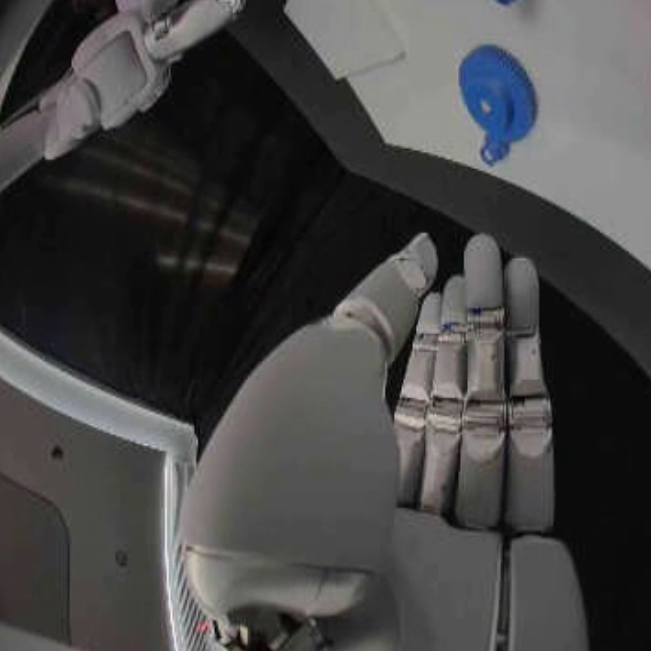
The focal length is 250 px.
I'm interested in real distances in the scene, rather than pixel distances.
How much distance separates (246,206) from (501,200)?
0.986 m

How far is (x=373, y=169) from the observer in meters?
0.498

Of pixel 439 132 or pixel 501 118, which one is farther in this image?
pixel 439 132

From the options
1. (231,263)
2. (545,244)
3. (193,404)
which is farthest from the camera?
(193,404)

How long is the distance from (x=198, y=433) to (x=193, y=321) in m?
0.657

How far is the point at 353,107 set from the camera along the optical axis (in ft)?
1.141

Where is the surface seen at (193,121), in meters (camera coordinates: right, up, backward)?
(-0.483, 0.579, -0.744)

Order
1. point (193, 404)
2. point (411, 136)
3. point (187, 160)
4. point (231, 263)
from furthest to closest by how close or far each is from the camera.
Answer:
point (193, 404)
point (231, 263)
point (187, 160)
point (411, 136)

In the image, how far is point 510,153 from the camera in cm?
15.3

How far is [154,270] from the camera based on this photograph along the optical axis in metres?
1.006

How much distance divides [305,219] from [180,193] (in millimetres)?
540

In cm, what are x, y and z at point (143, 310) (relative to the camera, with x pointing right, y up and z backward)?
(-90.0, 8.0, -109.0)

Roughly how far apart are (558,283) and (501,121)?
0.616 ft

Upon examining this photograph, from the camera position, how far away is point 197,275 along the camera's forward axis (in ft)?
3.603

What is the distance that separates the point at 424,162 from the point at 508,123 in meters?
0.201

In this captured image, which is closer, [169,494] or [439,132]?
[439,132]

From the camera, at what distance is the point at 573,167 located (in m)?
0.103

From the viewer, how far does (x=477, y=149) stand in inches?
7.41

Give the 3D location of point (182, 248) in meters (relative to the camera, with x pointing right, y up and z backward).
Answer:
(-0.622, 0.274, -1.001)

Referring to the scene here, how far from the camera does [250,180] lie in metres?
0.947

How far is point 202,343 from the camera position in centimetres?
131.7

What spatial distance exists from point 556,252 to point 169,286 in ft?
4.314

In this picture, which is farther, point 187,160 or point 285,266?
point 285,266
